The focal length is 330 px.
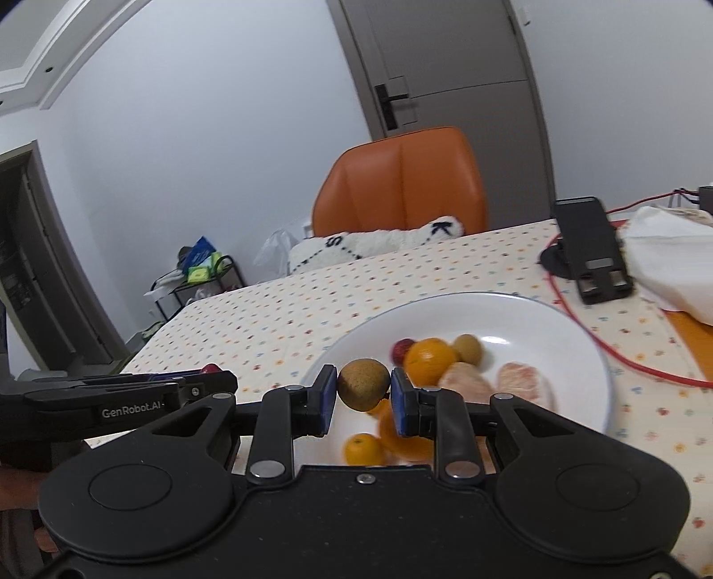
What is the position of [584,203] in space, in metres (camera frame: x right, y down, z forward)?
(0.238, -0.092, 0.282)

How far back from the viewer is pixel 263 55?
1.356 m

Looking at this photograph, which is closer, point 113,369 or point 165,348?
point 165,348

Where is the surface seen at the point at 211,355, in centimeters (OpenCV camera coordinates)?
(-18.8, 8.4, 39.7)

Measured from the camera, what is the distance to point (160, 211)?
1.858 meters

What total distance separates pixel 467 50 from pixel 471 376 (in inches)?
64.37

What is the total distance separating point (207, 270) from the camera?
1.792 meters

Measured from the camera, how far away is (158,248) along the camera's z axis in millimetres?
1996

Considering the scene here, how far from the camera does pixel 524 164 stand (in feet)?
4.732

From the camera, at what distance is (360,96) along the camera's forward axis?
4.633ft

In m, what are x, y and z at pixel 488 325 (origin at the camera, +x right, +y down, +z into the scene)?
(0.103, 0.028, 0.247)

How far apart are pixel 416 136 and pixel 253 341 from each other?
2.034ft

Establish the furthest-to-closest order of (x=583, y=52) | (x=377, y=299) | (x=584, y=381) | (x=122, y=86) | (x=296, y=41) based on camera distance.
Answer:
1. (x=122, y=86)
2. (x=296, y=41)
3. (x=583, y=52)
4. (x=377, y=299)
5. (x=584, y=381)

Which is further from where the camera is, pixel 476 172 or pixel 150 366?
pixel 476 172

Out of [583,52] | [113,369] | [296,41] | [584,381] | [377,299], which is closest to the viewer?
[584,381]

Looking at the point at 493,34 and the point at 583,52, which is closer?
the point at 583,52

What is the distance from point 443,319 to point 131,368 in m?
0.473

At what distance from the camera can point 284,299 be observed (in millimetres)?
477

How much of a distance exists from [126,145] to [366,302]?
2.208 metres

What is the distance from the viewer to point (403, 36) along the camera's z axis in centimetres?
123.2

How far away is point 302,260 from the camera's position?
831mm

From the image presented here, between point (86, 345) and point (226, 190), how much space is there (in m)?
2.130

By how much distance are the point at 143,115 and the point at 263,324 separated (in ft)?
6.585
